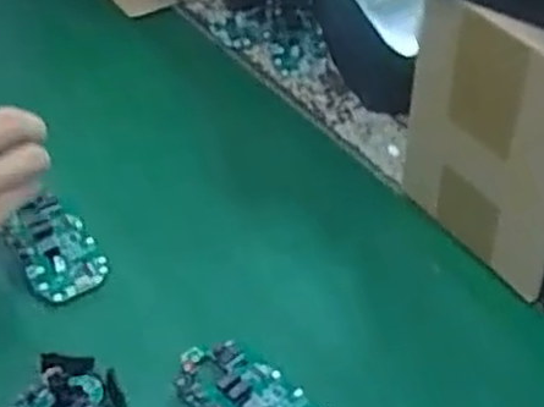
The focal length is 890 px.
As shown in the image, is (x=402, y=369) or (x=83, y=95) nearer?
(x=402, y=369)

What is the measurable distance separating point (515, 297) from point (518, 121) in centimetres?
12.3

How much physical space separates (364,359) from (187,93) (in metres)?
0.26

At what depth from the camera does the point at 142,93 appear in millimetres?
681

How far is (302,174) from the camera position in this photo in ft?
2.03

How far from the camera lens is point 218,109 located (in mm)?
660

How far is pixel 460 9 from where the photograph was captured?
0.46 metres

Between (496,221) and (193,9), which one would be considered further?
(193,9)

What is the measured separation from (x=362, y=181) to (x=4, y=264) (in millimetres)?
234

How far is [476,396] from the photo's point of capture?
1.661ft

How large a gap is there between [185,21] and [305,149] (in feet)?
0.61

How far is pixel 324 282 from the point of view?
0.56 m

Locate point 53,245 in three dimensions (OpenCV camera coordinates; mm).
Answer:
(-134, 25, 570)

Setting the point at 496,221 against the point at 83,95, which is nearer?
the point at 496,221

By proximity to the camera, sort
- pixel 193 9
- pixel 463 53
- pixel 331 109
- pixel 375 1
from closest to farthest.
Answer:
pixel 463 53 → pixel 375 1 → pixel 331 109 → pixel 193 9

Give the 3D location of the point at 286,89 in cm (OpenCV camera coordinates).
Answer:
(1.2, -8.7, 68.0)

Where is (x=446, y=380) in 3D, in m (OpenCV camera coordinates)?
(0.101, 0.102, 0.514)

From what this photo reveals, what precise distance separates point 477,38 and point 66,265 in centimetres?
28.3

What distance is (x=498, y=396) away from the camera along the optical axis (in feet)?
1.66

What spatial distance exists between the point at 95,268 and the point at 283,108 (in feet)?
0.64

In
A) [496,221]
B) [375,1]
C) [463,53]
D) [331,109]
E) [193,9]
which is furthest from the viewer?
[193,9]

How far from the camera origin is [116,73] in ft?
2.31

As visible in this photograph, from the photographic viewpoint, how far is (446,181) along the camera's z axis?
531 millimetres
